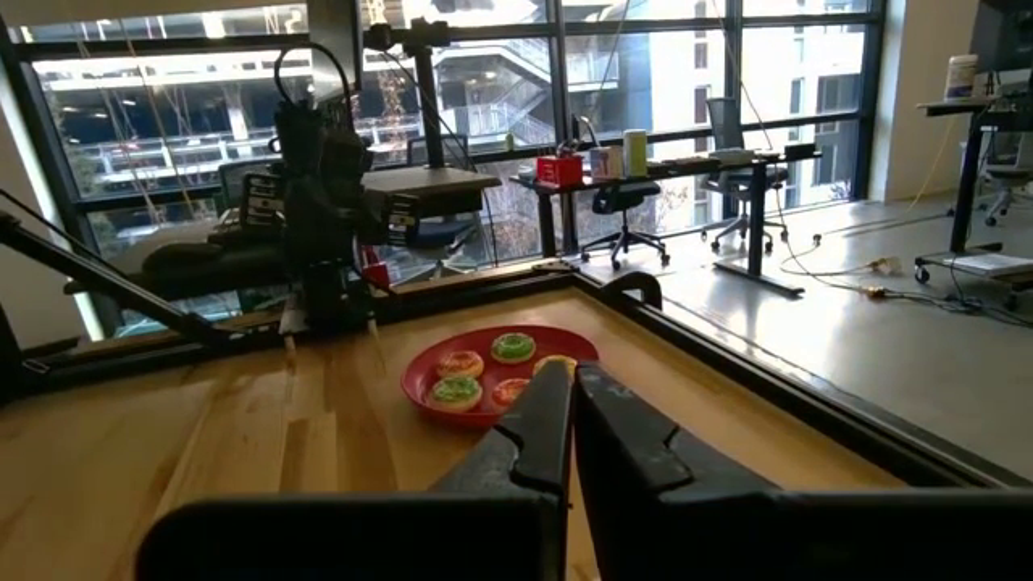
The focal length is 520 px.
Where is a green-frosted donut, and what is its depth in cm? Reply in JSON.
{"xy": [514, 344], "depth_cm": 57.1}
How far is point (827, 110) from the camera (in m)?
3.974
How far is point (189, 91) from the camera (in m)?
2.753
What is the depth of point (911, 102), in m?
3.880
